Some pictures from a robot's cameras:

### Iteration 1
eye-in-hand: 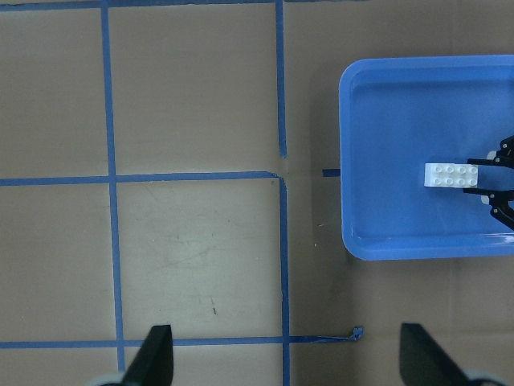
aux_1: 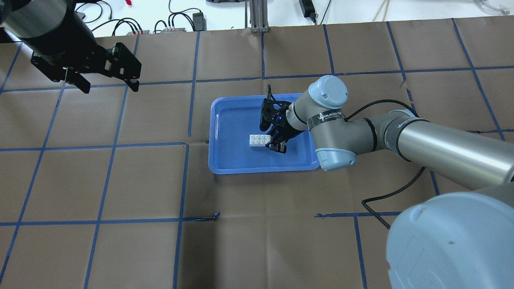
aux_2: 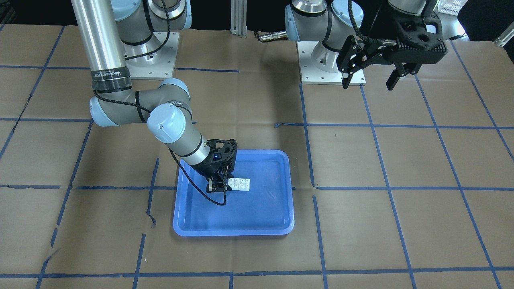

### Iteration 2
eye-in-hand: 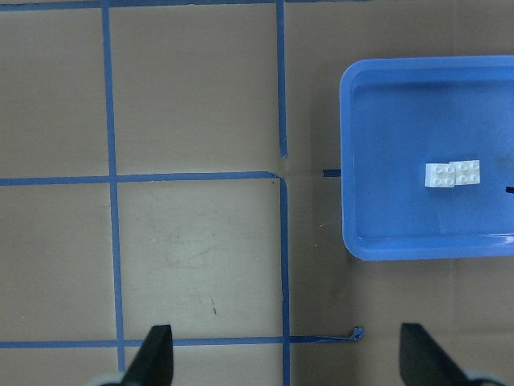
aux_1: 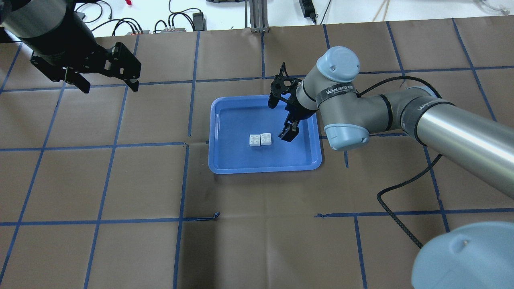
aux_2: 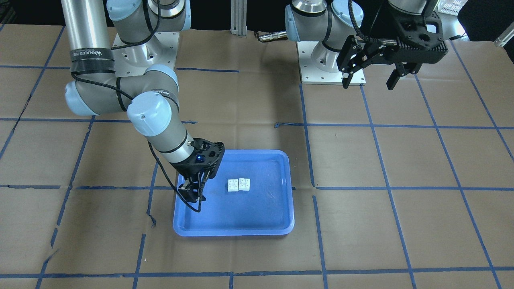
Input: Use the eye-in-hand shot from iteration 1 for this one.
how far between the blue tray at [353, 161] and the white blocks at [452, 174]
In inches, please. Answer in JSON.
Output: {"answer_in": 5.2}
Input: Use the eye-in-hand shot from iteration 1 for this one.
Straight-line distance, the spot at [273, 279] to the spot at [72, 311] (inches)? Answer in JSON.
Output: {"answer_in": 11.6}
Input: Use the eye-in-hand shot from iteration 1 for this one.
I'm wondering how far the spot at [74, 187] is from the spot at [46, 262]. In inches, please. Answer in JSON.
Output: {"answer_in": 4.6}
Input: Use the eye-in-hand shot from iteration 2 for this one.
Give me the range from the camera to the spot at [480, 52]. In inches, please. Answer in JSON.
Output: {"answer_in": 20.3}
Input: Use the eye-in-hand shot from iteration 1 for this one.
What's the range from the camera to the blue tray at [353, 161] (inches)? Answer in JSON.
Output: {"answer_in": 20.6}
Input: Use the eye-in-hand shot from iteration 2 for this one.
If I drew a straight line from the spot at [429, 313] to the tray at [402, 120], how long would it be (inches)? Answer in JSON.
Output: {"answer_in": 11.0}
